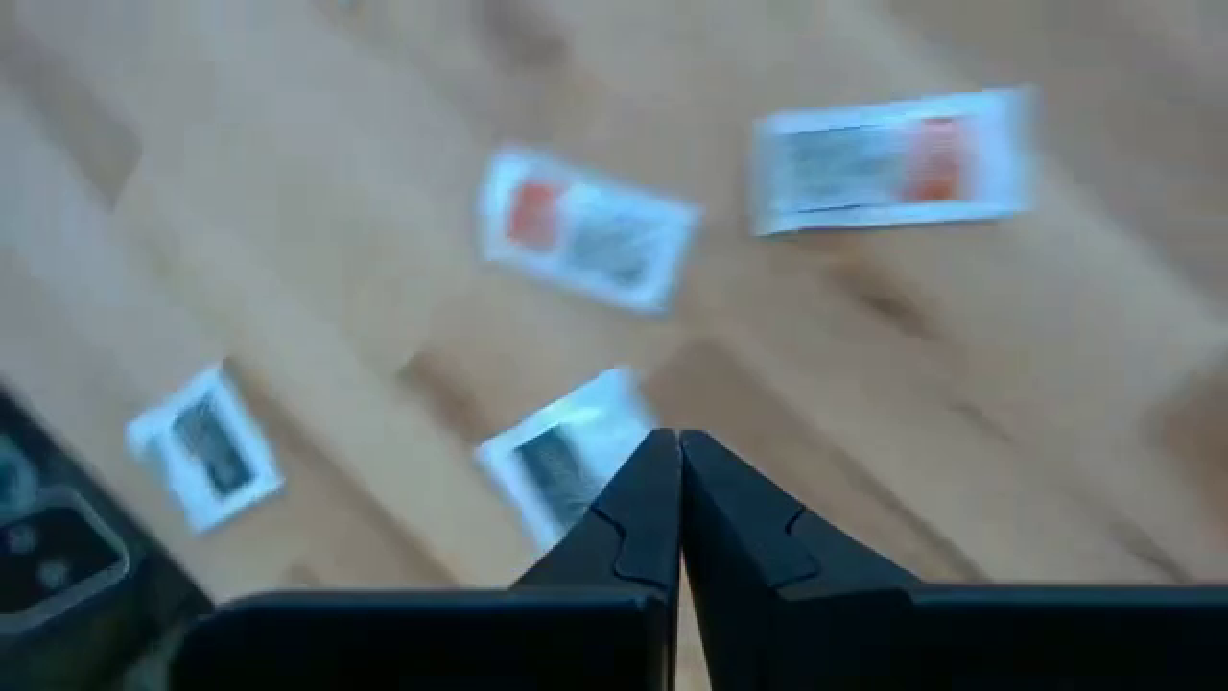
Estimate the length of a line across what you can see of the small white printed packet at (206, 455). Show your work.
True size ≈ 5.2 cm
Edge pixels: (169, 399), (243, 509)
Size in pixels = sqrt((243 - 169)^2 + (509 - 399)^2) = 133 px
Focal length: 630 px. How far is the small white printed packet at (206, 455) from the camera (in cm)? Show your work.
Distance from the camera = focal length * true size / size in pixels = 630 * 5.2 / 133 = 24.6 cm
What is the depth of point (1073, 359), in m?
0.171
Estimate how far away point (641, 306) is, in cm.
19.6
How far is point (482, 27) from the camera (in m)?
0.190
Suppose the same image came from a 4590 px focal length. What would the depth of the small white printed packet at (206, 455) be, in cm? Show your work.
Distance from the camera = focal length * true size / size in pixels = 4590 * 5.2 / 133 = 179.5 cm
